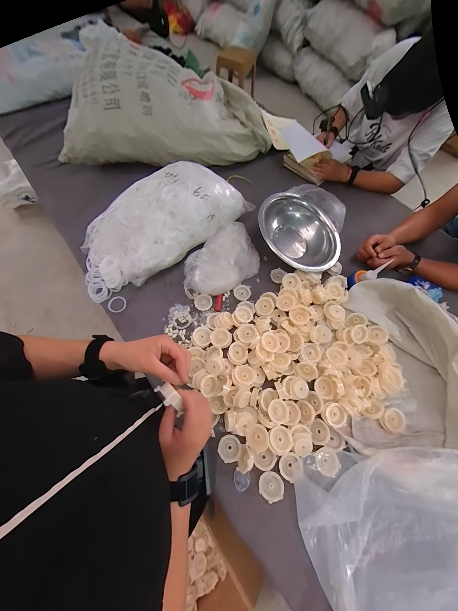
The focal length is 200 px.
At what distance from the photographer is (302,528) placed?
0.434 metres

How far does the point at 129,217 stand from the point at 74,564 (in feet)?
2.204

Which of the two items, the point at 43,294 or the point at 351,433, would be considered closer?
the point at 351,433

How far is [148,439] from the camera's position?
1.101 feet

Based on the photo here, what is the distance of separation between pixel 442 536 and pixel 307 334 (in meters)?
0.455

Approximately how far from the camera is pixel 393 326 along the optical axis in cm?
58.1

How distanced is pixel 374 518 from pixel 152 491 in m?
0.480

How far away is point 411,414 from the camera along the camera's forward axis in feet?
1.740

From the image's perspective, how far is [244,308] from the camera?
616 mm

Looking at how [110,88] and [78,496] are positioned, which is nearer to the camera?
[78,496]

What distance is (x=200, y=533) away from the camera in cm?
87.6

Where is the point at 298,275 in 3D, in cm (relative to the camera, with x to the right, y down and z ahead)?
(22.1, -9.6, 64.8)

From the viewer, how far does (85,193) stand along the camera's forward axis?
32.41 inches

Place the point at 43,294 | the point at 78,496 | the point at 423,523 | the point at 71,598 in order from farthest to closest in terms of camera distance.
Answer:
1. the point at 43,294
2. the point at 423,523
3. the point at 78,496
4. the point at 71,598

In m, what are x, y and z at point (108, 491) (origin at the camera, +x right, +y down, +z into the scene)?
(-0.176, 0.272, 0.298)

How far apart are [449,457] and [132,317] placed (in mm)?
818

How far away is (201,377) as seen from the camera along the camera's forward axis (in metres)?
0.526

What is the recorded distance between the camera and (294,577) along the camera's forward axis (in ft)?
1.374

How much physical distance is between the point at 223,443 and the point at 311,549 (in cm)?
27.0

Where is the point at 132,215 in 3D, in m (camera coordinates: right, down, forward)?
(-0.278, -0.259, 0.589)

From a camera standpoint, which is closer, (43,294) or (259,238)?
(259,238)

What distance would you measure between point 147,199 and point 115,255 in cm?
19.3

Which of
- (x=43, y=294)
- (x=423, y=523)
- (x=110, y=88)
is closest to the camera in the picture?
(x=423, y=523)
